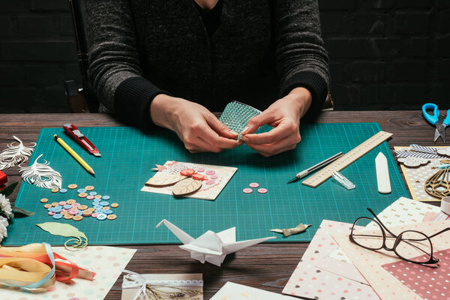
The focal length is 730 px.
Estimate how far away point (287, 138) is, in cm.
128.4
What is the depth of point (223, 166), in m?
1.25
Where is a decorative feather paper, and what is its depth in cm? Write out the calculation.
Location: (41, 175)
Endpoints: (19, 167), (61, 182)
Size in pixels = √((61 − 19)² + (182 − 167)²) = 45 px
Actual size ≈ 7.5 cm
Depth = focal length × actual size ÷ size in pixels = 730 × 7.5 ÷ 45 = 121.7 cm
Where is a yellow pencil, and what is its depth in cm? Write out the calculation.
Location: (73, 154)
Endpoints: (54, 135), (94, 175)
Size in pixels = √((94 − 54)² + (175 − 135)²) = 57 px
Actual size ≈ 9.7 cm
Depth = focal length × actual size ÷ size in pixels = 730 × 9.7 ÷ 57 = 124.2 cm
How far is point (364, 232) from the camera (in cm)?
105.7
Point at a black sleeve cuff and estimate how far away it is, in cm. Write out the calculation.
Location: (135, 101)
Endpoints: (133, 125), (138, 77)
Size in pixels = √((138 − 133)² + (125 − 77)²) = 48 px
Actual size ≈ 9.3 cm
Depth = focal length × actual size ÷ size in pixels = 730 × 9.3 ÷ 48 = 141.4 cm
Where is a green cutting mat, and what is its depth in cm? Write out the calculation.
Location: (198, 213)
Endpoints: (18, 195), (399, 180)
Size in pixels = √((399 − 18)² + (195 − 180)²) = 381 px
Actual size ≈ 61.1 cm
Depth = focal length × actual size ÷ size in pixels = 730 × 61.1 ÷ 381 = 117.1 cm
